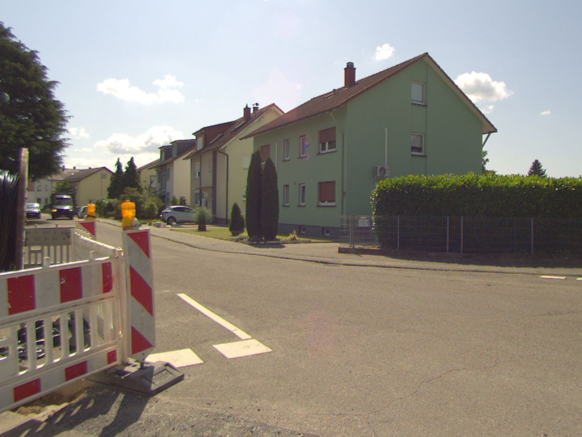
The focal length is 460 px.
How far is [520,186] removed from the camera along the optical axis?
13922 millimetres

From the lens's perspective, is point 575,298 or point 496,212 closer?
point 575,298

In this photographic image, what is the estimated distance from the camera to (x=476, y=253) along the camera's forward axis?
543 inches

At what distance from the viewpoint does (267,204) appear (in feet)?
62.9

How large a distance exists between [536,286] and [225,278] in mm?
5869

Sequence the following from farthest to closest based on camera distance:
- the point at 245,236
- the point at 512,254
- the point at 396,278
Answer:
the point at 245,236 > the point at 512,254 > the point at 396,278

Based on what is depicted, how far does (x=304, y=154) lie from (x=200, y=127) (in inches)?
872

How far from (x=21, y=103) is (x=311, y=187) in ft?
116

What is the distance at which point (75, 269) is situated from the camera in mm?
4042

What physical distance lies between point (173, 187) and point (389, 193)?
42.6 m

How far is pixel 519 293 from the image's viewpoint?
759 centimetres

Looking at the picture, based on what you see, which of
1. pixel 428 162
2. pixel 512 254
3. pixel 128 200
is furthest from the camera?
pixel 128 200

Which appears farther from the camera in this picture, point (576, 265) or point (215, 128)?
point (215, 128)

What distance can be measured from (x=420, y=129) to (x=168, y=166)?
36.9 m

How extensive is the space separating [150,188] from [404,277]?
5587 centimetres

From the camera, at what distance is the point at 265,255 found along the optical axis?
14008 millimetres

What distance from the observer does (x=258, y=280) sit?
352 inches

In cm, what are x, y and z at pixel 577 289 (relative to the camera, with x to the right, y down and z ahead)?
(506, 121, 799)

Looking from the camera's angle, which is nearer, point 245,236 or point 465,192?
point 465,192

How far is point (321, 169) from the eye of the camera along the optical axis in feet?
81.7

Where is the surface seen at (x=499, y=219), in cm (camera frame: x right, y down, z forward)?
(641, 2, 1394)

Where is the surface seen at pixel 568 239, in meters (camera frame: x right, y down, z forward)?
(8.49, 0.62, 13.80)

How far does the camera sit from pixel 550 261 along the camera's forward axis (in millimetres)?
12518
